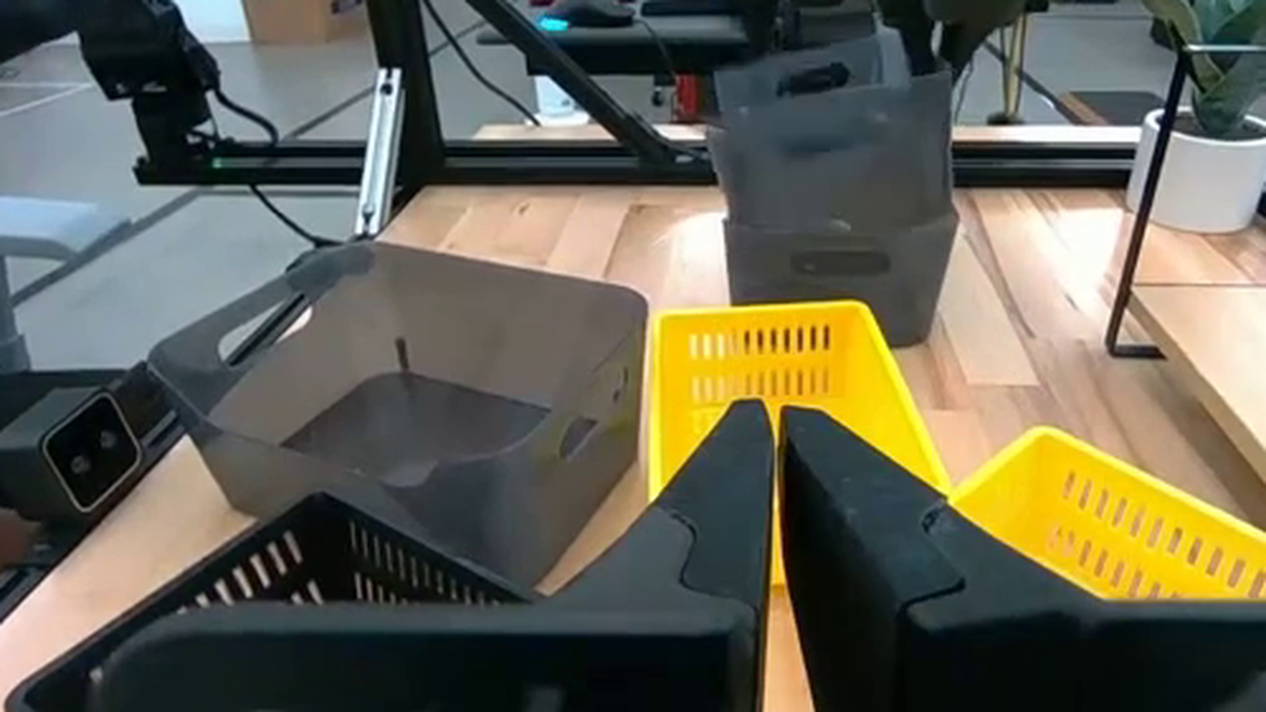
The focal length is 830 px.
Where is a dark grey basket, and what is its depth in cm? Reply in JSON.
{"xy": [879, 269], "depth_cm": 47.0}
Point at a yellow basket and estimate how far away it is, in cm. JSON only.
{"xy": [1059, 500], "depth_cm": 34.0}
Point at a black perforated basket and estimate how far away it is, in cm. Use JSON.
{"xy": [322, 553], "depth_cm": 31.0}
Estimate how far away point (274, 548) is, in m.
0.294
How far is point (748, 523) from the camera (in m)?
0.071
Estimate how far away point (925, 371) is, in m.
0.484
